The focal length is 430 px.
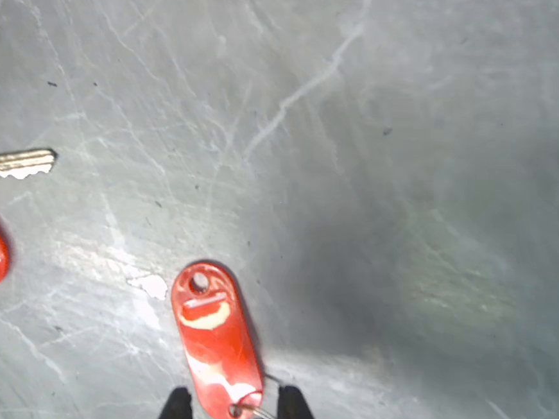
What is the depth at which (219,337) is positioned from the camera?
0.463 feet

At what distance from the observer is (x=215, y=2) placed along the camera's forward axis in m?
0.126

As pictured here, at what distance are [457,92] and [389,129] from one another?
0.068ft

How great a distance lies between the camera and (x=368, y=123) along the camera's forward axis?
129 millimetres

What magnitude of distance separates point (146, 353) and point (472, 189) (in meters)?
0.114

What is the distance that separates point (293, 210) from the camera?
136 mm

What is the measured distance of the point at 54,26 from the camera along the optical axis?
0.433 ft

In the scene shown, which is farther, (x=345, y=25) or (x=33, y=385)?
(x=33, y=385)

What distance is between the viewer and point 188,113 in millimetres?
133

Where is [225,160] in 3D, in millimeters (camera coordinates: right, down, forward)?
(-18, -15, 135)

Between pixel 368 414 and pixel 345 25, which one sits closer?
pixel 345 25

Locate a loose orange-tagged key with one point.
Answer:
(215, 335)

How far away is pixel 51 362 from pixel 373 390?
11.0 cm

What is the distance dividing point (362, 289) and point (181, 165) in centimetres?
6.6

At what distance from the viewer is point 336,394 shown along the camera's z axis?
14.5 cm

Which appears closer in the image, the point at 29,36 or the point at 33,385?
the point at 29,36

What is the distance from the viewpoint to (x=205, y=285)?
0.142m

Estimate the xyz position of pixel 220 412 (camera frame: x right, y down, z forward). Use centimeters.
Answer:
(-2.0, 6.0, 14.5)
